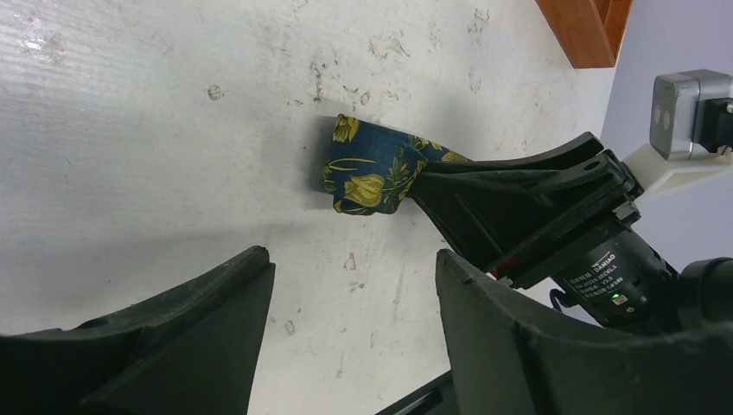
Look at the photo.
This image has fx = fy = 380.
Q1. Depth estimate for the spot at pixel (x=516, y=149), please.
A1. 0.429 m

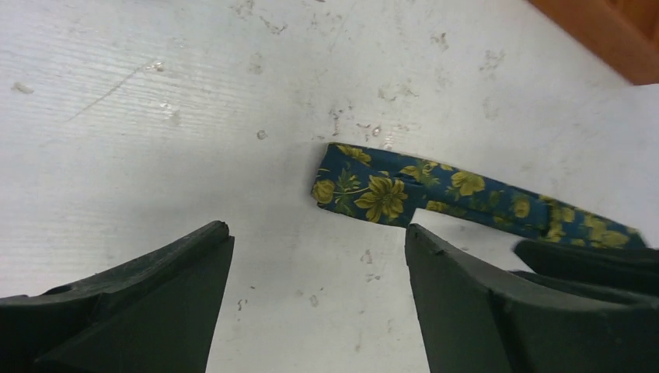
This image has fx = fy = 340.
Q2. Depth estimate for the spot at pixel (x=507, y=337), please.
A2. 0.062 m

